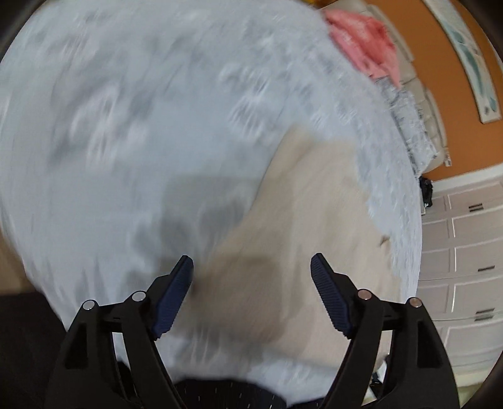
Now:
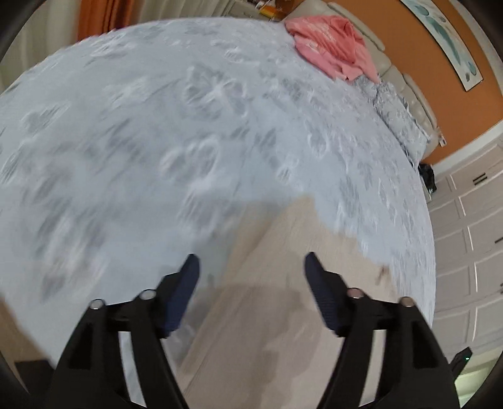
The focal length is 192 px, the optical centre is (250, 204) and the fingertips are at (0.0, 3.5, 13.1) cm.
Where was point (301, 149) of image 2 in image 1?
[329, 111]
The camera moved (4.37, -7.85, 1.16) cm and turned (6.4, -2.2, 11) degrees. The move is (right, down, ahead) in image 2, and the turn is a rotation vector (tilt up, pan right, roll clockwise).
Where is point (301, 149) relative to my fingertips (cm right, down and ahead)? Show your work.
In image 1: (329, 111)
Lens distortion: too large to triangulate
Estimated depth ≈ 33.3 cm
Right of the camera ≈ 9.2 cm
Down from the camera ≈ -9.9 cm
From the fingertips = (right, down, depth) - fingertips = (9.2, -9.9, 33.3) - (0.0, 3.5, 13.1) = (9.2, -13.4, 20.2) cm
Is that point where the fingertips would close? no
